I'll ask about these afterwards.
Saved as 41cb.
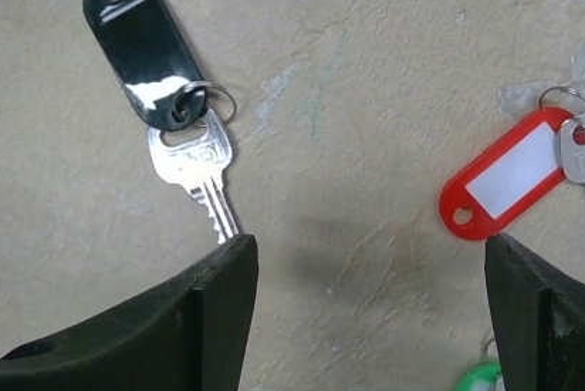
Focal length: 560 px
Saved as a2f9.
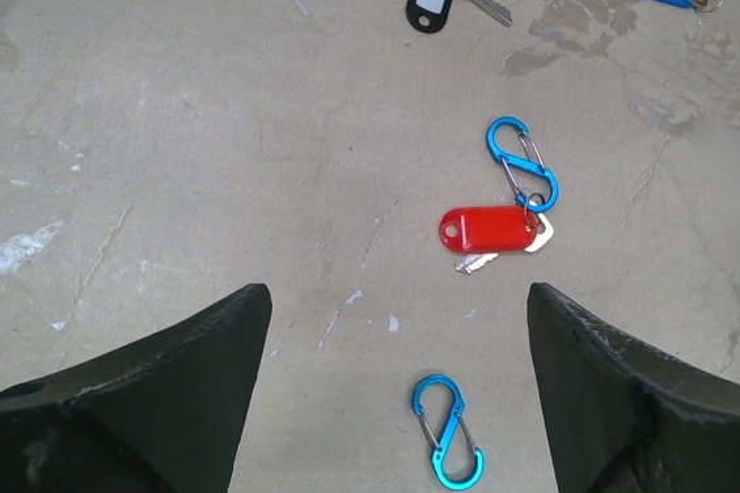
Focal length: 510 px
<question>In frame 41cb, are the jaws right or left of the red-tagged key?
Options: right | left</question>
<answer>left</answer>
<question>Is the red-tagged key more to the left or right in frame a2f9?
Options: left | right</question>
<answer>right</answer>
